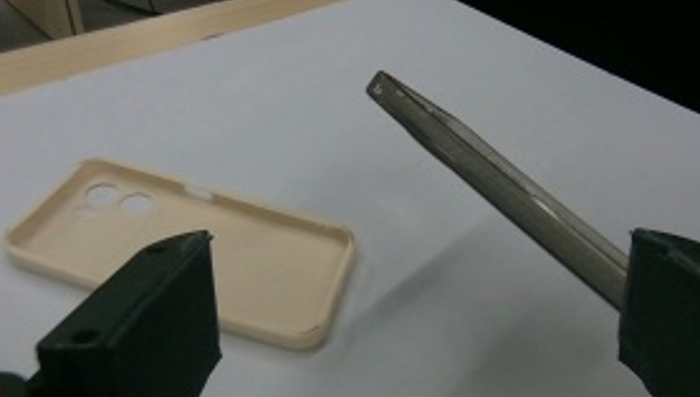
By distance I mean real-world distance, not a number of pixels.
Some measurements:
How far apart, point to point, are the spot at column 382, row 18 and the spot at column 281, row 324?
0.372 meters
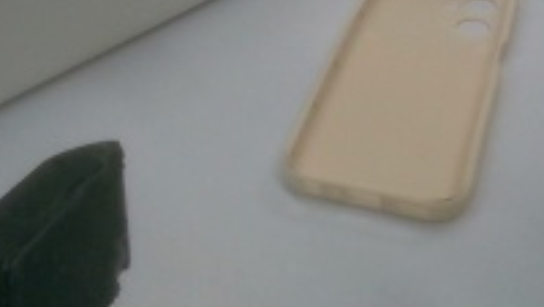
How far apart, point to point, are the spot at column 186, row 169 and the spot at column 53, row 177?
0.191 meters
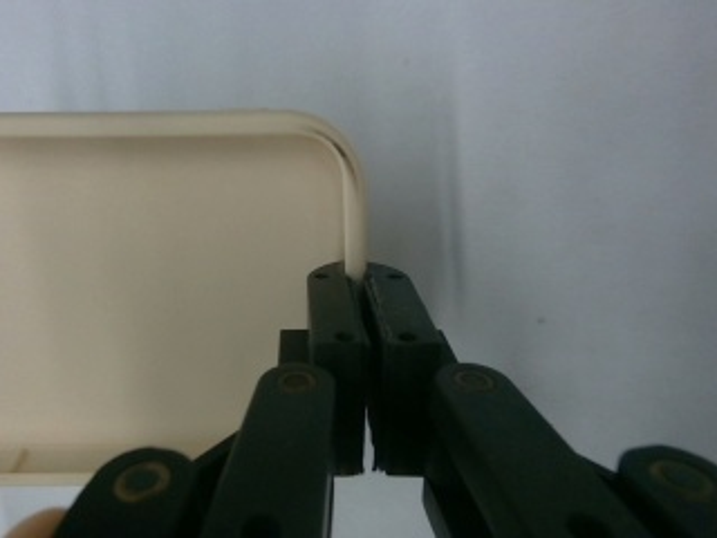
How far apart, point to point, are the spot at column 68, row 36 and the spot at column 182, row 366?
0.130 meters
